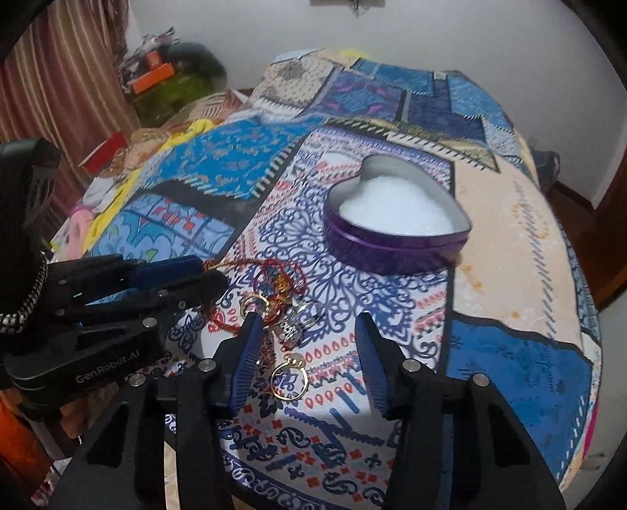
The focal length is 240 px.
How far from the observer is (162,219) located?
19.1 cm

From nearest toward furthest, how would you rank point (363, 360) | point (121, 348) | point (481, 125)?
point (121, 348), point (363, 360), point (481, 125)

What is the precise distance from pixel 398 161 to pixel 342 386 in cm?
17.0

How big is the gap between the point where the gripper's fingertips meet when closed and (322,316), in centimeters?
1.1

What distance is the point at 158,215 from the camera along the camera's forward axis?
0.193 metres

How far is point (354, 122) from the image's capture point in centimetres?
26.8

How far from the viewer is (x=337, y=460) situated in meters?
0.077

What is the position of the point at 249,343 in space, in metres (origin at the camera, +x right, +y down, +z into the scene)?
(-0.023, 0.034, 0.092)

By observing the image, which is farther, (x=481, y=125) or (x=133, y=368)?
(x=481, y=125)

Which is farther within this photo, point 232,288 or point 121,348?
point 232,288

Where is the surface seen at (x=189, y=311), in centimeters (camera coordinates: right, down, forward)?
(-8.1, 3.6, 15.3)

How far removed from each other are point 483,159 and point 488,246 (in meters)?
0.163

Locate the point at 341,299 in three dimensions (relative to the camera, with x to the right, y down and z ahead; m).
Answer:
(0.021, 0.023, 0.138)

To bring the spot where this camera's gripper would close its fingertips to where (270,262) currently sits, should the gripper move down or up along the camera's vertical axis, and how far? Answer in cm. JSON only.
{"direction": "up", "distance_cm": 3.5}

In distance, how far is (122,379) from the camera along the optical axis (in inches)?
2.57

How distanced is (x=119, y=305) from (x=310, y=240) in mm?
126

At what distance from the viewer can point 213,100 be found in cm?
87.6

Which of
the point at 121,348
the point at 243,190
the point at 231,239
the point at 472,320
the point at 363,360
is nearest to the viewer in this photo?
the point at 121,348

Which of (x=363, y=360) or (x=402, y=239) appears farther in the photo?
(x=402, y=239)

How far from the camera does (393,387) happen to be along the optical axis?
0.066 meters

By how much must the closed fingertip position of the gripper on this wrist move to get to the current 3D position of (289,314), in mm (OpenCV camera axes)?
(-10, -5, 7)

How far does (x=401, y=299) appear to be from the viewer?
13.5 centimetres

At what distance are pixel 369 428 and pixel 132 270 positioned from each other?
0.543 feet

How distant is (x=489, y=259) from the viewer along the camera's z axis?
0.153m

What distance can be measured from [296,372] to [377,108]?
49.9 centimetres

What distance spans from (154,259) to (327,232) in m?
0.141

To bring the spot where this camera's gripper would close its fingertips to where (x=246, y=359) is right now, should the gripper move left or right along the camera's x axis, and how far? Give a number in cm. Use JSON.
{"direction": "left", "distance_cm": 2.4}
